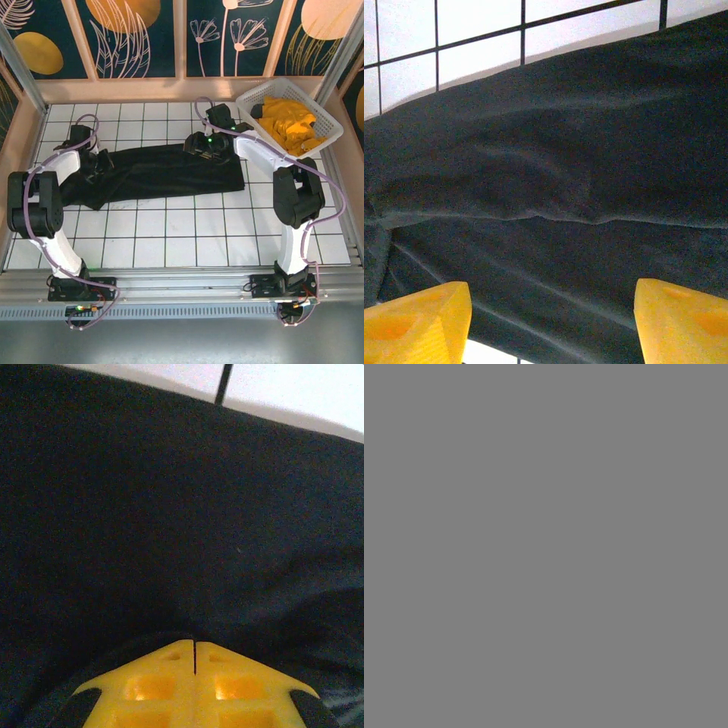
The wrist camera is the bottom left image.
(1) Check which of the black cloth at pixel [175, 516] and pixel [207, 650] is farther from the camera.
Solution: the black cloth at pixel [175, 516]
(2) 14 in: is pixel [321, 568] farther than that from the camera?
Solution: no
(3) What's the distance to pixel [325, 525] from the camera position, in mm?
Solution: 150 mm
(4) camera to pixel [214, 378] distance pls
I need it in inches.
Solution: 5.0 in
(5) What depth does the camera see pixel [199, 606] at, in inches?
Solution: 4.9 in
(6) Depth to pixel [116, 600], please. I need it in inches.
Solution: 4.4 in
